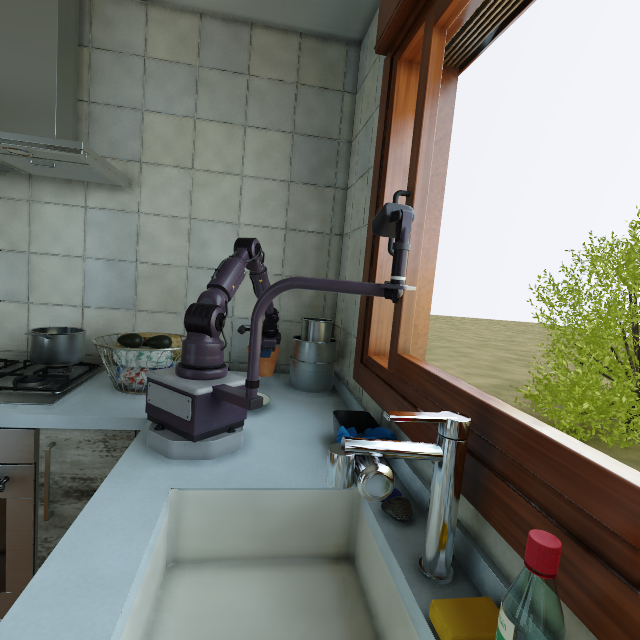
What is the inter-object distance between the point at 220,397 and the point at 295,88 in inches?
55.29

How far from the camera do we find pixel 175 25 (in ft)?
5.139

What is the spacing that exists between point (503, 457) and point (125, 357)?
1193 mm

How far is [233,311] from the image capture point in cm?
173.4

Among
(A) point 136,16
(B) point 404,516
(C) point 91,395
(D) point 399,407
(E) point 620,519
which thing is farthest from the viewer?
(A) point 136,16

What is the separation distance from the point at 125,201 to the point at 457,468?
160.3 centimetres

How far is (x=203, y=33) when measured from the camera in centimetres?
158.6

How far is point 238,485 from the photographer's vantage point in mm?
819

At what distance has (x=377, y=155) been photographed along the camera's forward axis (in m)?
1.264

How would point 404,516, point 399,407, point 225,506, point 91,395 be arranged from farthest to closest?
point 91,395
point 399,407
point 225,506
point 404,516

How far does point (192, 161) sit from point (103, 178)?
35.1 cm

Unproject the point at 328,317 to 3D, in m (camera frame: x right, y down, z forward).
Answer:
(0.039, -0.012, 1.805)

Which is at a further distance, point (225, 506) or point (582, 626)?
point (225, 506)

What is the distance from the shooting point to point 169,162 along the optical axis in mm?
1621

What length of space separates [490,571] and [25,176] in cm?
194.8

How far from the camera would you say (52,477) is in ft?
3.712

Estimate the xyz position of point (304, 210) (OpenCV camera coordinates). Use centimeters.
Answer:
(-6.9, -48.5, 173.2)

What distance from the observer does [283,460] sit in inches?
37.35

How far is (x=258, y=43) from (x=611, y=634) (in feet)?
6.516

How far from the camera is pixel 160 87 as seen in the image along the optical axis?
1583 millimetres

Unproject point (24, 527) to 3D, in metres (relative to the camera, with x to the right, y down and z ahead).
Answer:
(-0.859, 0.603, 1.138)

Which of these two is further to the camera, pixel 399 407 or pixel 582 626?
pixel 399 407

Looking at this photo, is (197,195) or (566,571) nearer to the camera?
(566,571)
